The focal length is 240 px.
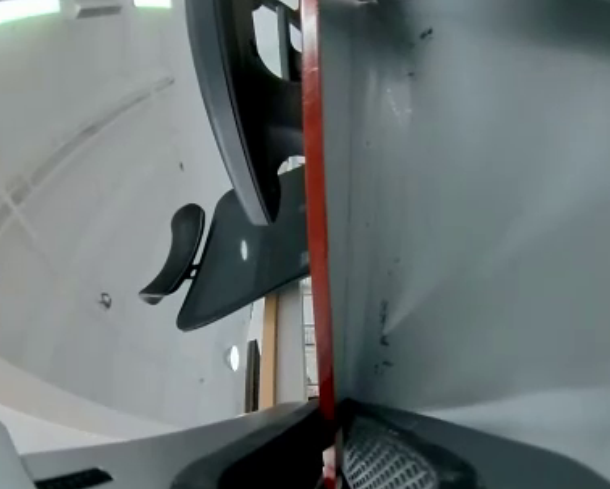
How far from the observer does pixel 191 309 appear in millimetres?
539

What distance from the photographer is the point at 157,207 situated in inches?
171.79

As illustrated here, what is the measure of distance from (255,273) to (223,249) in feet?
0.575

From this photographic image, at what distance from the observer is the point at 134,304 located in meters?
3.398

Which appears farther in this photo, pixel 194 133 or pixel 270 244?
pixel 194 133

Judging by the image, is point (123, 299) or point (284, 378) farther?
point (123, 299)

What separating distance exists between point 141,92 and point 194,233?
4.649 metres

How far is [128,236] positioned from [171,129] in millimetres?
2663

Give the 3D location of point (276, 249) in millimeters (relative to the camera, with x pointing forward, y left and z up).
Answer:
(525, 61, -10)

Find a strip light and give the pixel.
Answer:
(7, 15)

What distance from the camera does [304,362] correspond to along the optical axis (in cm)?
42.2

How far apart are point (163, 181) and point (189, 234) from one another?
4750 mm

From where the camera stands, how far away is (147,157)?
4.057 m

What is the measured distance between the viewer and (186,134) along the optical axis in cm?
526.5

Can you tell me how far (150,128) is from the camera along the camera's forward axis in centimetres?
408.1

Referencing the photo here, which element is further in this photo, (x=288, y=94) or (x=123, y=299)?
(x=123, y=299)

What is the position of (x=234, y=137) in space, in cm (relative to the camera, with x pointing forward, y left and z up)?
(16.4, 4.8, 7.3)

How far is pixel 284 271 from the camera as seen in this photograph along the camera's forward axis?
18.49 inches
